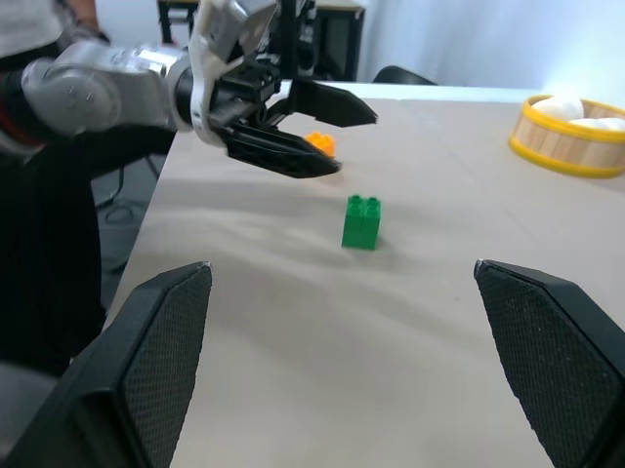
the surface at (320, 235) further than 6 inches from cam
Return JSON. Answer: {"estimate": true}
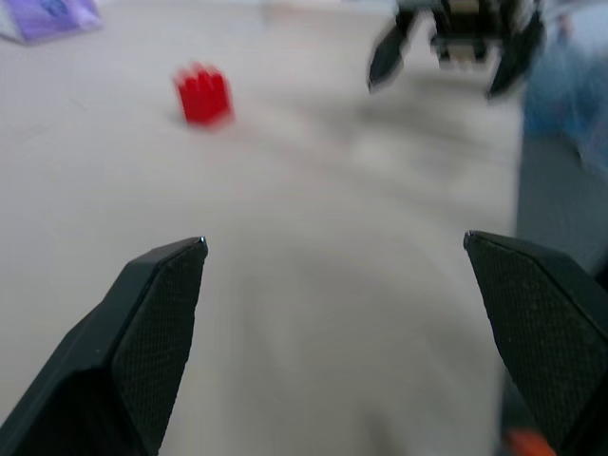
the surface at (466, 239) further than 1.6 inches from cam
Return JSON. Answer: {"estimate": true}
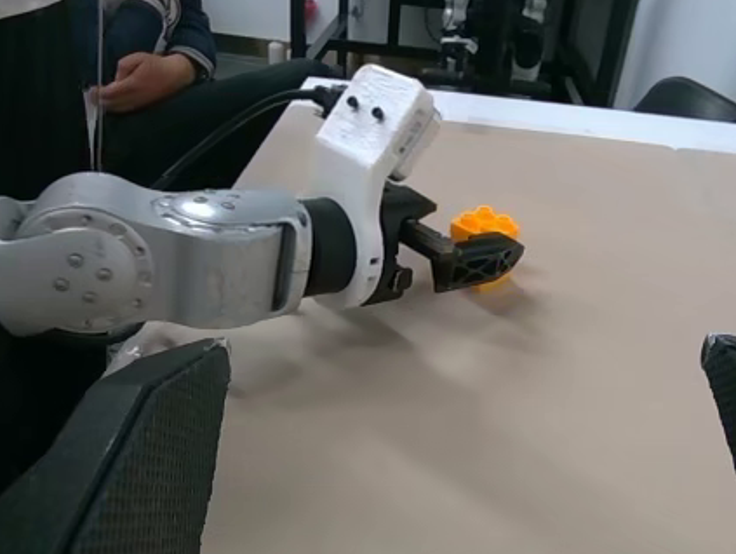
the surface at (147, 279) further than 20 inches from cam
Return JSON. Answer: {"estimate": false}
